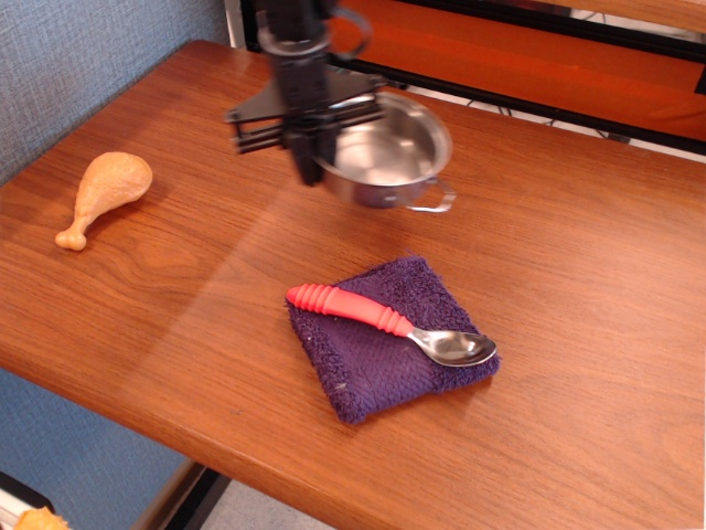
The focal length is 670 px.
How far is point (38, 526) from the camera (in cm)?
24.3
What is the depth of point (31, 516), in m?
0.246
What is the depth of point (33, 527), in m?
0.243
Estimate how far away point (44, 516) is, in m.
0.246
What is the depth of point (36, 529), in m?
0.243
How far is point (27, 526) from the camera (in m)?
0.244
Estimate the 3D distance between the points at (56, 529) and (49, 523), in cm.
0.4
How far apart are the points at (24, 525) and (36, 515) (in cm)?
0.5
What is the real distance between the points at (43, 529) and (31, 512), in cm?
0.9
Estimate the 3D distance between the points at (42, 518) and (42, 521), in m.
0.001
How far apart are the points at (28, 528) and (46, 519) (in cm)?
0.7
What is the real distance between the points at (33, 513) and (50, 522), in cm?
0.8
